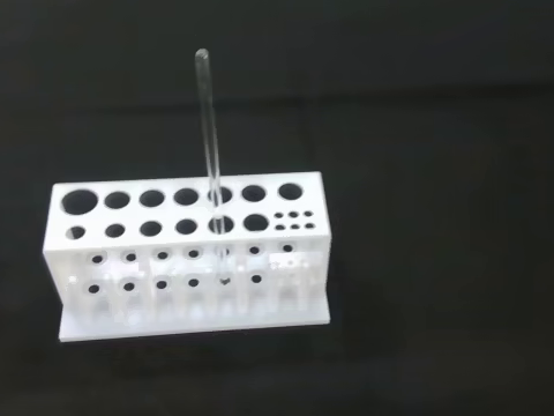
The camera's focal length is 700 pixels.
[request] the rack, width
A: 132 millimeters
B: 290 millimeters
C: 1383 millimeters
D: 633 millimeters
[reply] A: 132 millimeters
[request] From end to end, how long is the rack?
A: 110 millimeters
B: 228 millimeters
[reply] B: 228 millimeters
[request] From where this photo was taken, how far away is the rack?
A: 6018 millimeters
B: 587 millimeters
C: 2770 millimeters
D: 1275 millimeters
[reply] B: 587 millimeters
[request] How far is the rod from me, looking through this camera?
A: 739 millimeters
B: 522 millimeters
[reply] B: 522 millimeters
